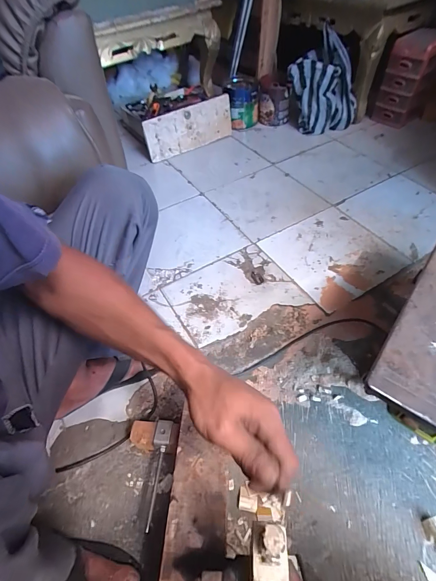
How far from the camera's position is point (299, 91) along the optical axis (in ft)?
3.982

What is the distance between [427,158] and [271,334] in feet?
3.038

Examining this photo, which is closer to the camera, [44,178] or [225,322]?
[44,178]

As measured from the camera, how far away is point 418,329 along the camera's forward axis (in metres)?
0.432

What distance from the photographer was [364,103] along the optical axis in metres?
1.282

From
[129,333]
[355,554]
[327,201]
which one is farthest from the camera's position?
[327,201]

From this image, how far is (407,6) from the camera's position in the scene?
1086mm

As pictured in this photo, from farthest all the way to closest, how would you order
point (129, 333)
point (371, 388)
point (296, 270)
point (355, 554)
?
1. point (296, 270)
2. point (355, 554)
3. point (371, 388)
4. point (129, 333)

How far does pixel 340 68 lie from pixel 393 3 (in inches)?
10.99

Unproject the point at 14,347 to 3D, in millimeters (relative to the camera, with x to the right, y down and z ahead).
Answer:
(-284, 80, 440)

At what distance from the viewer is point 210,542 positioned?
0.403m

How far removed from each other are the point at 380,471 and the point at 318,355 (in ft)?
0.740

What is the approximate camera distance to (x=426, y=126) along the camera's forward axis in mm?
1179

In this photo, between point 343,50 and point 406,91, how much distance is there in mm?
275

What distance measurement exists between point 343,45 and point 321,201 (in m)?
0.663

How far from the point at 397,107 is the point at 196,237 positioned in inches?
38.84

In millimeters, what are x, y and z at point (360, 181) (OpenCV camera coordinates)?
(462, -354, 1020)

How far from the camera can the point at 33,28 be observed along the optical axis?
0.474 m

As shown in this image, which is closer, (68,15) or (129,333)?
(129,333)

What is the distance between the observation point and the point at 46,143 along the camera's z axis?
1.630 feet

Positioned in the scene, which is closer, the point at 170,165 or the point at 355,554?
the point at 355,554

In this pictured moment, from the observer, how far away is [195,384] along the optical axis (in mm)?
298

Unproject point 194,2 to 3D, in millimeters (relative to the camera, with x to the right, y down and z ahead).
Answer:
(-75, -934, 1021)
